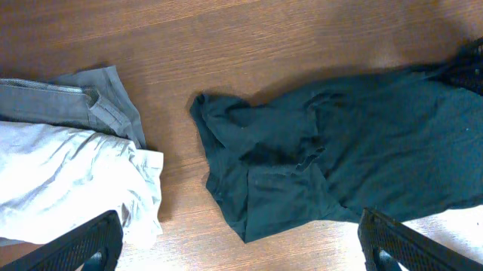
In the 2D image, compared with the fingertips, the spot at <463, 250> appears lower.
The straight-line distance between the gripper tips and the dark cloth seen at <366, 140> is 0.376 metres.
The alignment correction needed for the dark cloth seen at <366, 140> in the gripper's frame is 0.207 metres right and 0.114 metres down.
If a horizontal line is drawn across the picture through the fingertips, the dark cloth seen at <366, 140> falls above it.
